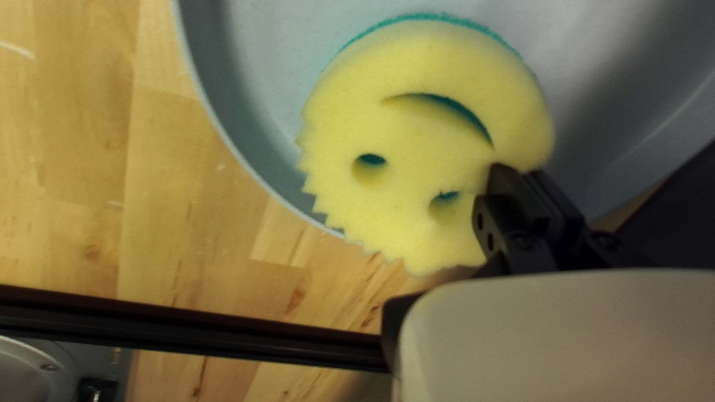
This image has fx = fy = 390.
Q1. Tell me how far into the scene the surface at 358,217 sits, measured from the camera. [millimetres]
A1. Roughly 165 millimetres from the viewpoint.

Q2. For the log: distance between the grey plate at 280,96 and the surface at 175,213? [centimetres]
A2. Roughly 9.1 centimetres in a straight line.

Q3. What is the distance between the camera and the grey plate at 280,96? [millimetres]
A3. 177 millimetres.

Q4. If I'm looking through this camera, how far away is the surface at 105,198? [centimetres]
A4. I'd estimate 20.3 centimetres.

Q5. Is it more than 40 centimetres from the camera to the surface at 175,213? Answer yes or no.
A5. No.

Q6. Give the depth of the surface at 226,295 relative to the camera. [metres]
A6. It's roughly 0.261 metres from the lens.

